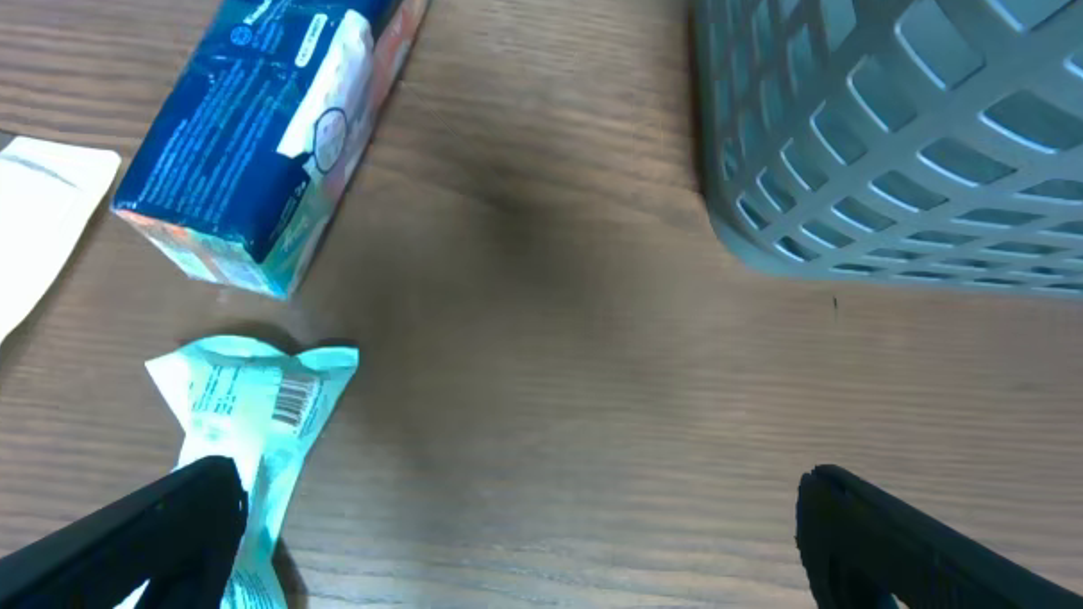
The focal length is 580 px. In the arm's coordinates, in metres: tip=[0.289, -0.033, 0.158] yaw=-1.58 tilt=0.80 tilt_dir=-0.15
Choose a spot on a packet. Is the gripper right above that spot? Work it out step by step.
Packet: pixel (29, 183)
Where the gripper would land: (460, 489)
Error right in the picture ~ -0.198 m
Error up in the picture ~ 0.125 m
Picture right, in the arm's axes = (cos(yaw), sin(yaw)) = (cos(-1.58), sin(-1.58)) = (-0.009, -1.000)
Picture up, in the arm's axes = (-sin(yaw), cos(yaw)) = (1.000, -0.009)
Move = error right * picture right + error up * picture up = -0.198 * (-0.009, -1.000) + 0.125 * (1.000, -0.009) = (0.127, 0.197) m
Target = tip + move = (0.289, -0.033) + (0.127, 0.197) = (0.416, 0.164) m
Length of the move = sqrt(0.127**2 + 0.197**2) = 0.234 m
Lined up (within 0.02 m)? 0.234 >= 0.02, so no
